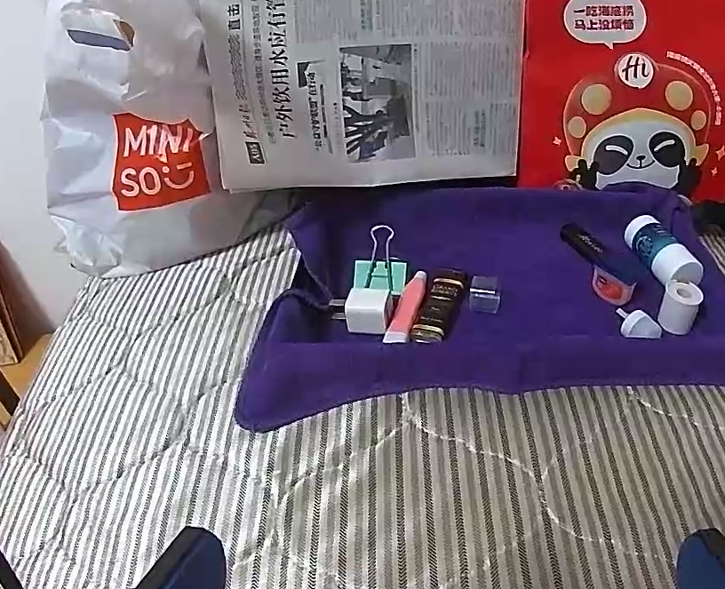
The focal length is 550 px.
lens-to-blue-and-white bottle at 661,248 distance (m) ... 0.388
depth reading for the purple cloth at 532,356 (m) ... 0.315
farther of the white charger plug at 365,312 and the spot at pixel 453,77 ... spot at pixel 453,77
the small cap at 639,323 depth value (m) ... 0.337
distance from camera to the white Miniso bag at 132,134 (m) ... 0.416
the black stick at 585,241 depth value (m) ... 0.437
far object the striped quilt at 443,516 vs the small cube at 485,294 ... small cube
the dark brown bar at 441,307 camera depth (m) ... 0.385
